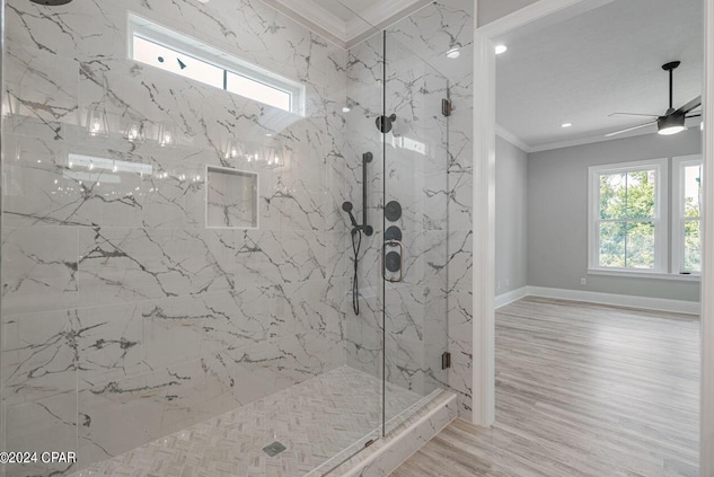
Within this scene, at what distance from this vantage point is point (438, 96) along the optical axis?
2.18 metres

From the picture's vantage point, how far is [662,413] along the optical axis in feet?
7.19

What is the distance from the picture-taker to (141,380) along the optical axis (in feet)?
5.75

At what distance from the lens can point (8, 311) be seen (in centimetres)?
138

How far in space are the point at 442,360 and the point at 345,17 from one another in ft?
8.97

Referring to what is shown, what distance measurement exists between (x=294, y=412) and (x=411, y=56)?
2.45 meters

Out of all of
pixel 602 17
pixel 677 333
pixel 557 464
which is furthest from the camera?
pixel 677 333

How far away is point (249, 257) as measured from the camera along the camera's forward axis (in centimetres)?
220

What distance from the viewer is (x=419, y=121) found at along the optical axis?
2167 millimetres

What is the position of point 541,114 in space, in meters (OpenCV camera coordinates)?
(2.71, -1.82, 4.81)

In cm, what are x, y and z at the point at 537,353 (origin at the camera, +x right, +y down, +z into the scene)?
(183, 117, 333)

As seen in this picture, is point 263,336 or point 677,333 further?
point 677,333

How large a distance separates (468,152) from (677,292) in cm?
542

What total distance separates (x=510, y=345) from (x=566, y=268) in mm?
3484

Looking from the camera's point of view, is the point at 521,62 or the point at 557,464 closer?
the point at 557,464

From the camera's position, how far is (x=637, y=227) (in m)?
5.51

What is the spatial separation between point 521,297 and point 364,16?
5594 millimetres

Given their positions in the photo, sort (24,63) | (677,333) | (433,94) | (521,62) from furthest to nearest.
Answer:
(677,333), (521,62), (433,94), (24,63)

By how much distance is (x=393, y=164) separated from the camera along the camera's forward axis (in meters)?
2.11

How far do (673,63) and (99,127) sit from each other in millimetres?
4926

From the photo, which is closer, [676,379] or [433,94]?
[433,94]

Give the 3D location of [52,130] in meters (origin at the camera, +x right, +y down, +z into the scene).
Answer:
(-1.36, -0.48, 1.46)

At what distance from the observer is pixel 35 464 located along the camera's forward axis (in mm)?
1424
